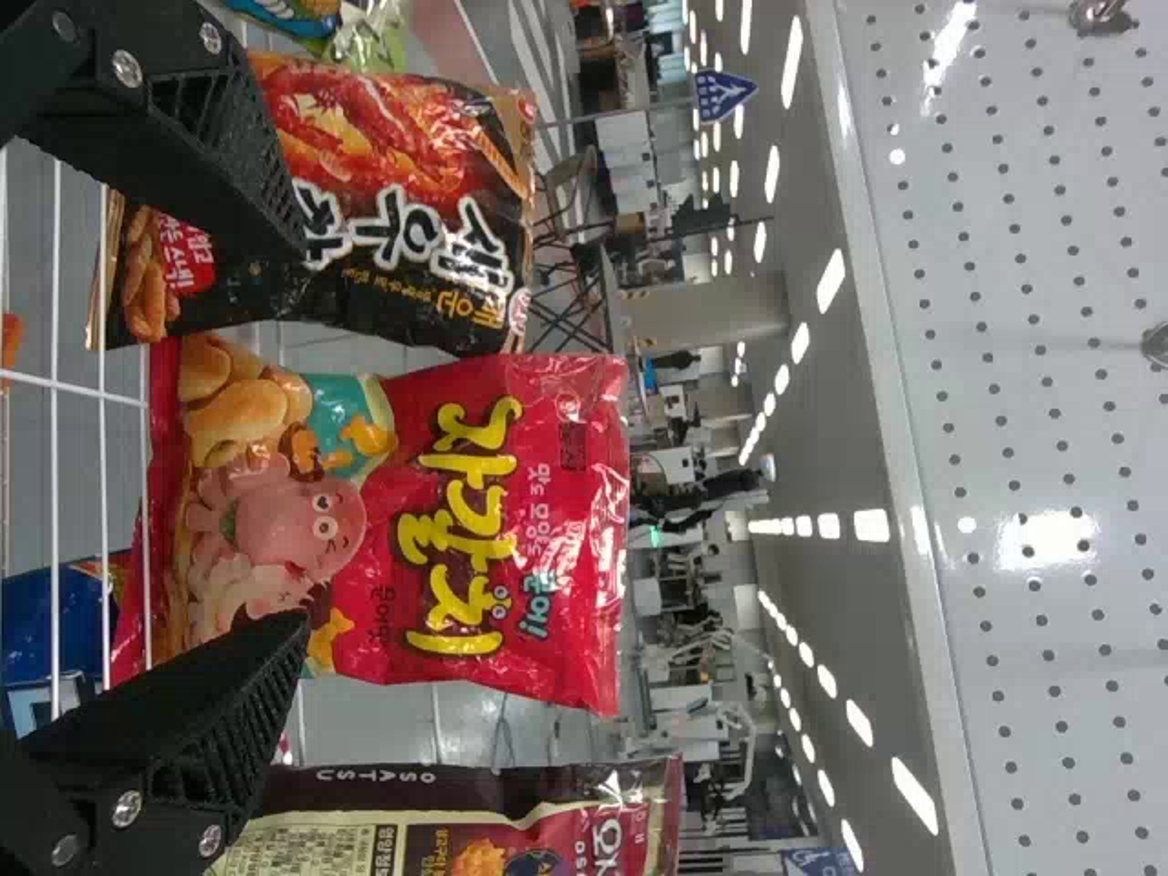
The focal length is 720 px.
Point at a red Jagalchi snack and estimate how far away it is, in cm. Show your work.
Location: (440, 510)
Edges: (151, 511), (623, 535)
Span in pixels = √((623 - 151)² + (535 - 511)²) = 473 px
Physical span ≈ 22.1 cm
Depth = focal length × physical span / span in pixels = 720 × 22.1 / 473 = 33.6 cm
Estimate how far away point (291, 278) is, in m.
0.327
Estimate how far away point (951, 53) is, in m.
0.366
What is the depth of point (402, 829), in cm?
30.1
